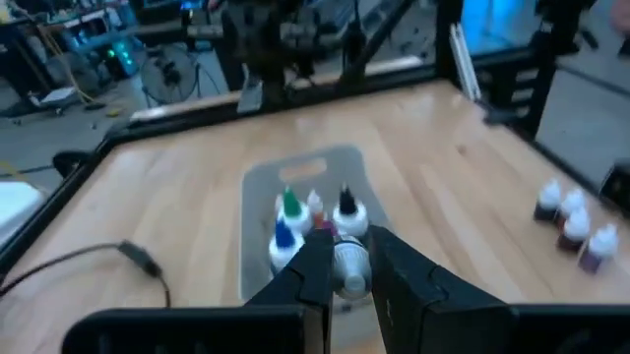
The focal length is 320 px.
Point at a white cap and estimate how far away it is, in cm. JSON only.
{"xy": [549, 196], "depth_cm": 32.1}
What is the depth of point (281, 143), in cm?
57.2
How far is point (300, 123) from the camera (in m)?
0.62
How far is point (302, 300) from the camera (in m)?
0.06
